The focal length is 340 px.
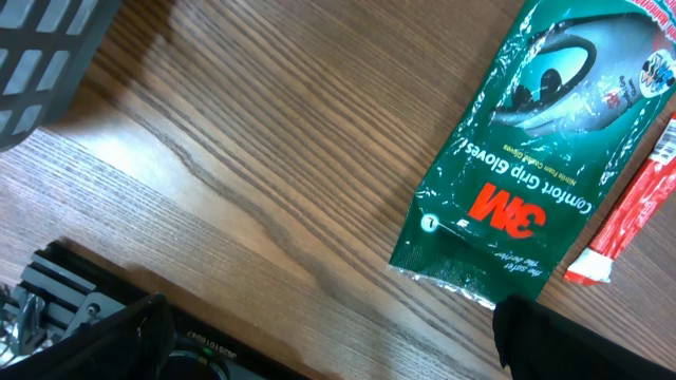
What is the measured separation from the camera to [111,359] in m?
0.072

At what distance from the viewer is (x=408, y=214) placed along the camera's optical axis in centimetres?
26.4

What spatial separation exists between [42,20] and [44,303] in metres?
0.220

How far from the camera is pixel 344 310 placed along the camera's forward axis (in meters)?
0.303

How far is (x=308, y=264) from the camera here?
0.288 meters

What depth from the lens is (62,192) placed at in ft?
0.865

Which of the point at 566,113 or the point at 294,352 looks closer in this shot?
the point at 566,113

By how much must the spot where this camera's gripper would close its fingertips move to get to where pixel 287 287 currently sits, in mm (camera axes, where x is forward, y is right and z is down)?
(199, -43, 49)

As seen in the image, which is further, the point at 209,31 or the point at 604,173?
the point at 604,173

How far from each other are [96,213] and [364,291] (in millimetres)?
228

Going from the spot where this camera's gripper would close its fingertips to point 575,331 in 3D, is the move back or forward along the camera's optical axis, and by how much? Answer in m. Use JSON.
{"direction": "back", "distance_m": 0.025}

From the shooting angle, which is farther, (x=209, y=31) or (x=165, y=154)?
(x=165, y=154)

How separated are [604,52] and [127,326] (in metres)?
0.299

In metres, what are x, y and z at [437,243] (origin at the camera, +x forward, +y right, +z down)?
(0.267, 0.077, 0.040)

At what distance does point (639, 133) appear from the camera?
24.8 cm

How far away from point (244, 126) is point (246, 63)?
0.044 m

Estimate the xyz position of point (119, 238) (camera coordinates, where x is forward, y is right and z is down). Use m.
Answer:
(0.277, -0.178, 0.038)

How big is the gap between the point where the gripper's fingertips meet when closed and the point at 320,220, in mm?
182

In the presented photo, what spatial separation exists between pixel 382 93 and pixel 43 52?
19.8cm

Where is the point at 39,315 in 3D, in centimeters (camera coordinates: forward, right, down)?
(26.6, -23.5, 9.7)

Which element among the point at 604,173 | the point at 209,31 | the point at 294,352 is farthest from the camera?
the point at 294,352

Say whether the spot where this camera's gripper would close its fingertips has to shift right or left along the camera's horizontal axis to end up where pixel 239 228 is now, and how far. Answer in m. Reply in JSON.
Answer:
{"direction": "left", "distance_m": 0.079}

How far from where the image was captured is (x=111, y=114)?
24.8cm

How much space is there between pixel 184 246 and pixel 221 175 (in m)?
0.070

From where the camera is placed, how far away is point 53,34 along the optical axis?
0.173 metres

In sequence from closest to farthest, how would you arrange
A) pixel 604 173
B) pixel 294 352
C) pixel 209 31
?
1. pixel 209 31
2. pixel 604 173
3. pixel 294 352

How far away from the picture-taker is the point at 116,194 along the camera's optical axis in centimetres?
26.6
